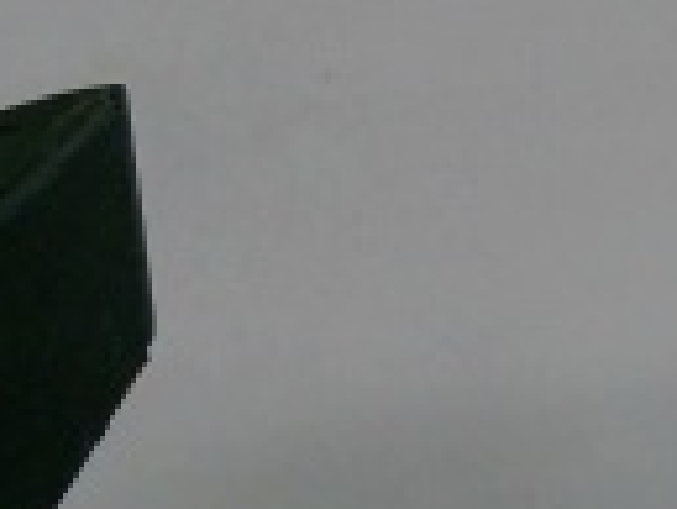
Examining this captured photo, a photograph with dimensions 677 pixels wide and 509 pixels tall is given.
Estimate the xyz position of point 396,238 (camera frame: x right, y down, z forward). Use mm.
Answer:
(11, -3, 217)

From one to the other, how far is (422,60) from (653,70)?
0.051 metres

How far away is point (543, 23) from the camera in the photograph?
0.251m

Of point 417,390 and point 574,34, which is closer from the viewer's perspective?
point 417,390

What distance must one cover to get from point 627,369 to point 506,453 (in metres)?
0.027

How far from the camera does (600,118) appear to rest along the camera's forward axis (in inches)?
9.20

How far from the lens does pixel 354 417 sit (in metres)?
0.195

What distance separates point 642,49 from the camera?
24.6cm

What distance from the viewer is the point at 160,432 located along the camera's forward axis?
19.6 cm

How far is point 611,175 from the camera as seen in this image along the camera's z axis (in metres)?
0.224

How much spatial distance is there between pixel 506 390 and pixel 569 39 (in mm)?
91

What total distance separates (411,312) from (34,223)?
0.425 ft

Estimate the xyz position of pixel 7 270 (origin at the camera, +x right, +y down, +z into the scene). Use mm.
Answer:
(-21, 1, 80)

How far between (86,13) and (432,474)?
13.1cm

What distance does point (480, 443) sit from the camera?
19.1 centimetres

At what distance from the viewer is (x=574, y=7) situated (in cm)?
25.4

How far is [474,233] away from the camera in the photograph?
21.7 cm

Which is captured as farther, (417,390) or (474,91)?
(474,91)

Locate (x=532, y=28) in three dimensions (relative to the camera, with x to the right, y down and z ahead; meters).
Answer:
(0.043, -0.051, 0.251)

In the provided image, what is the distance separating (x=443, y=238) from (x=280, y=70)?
56 mm
